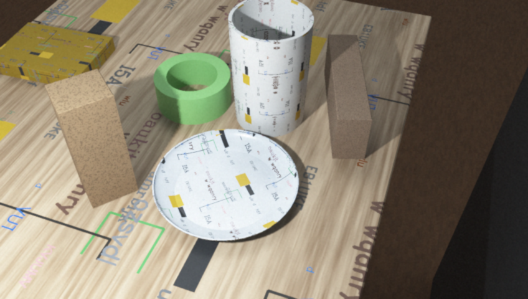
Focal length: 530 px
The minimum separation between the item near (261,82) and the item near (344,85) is 1.4 inches.
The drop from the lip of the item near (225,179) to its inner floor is 0.7 inches.
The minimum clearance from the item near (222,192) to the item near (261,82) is 0.5 inches.
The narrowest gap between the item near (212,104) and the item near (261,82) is 0.4 inches.
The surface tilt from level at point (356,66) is 0 degrees.
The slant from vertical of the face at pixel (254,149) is 66 degrees.
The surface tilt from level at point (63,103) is 0 degrees.
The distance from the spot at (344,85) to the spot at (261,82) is 4.7 inches.
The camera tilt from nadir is 44 degrees.
